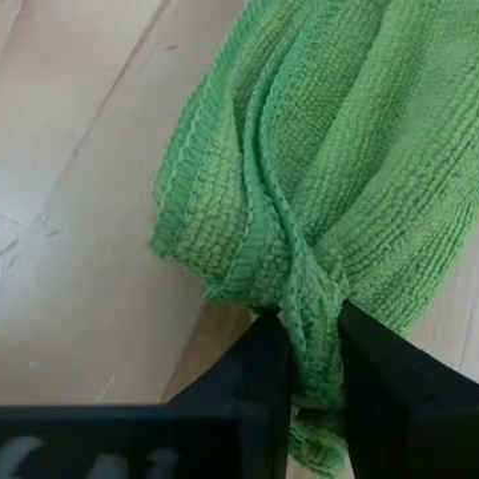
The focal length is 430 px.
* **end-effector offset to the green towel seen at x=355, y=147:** right by 1.3 centimeters, up by 4.1 centimeters and forward by 2.0 centimeters
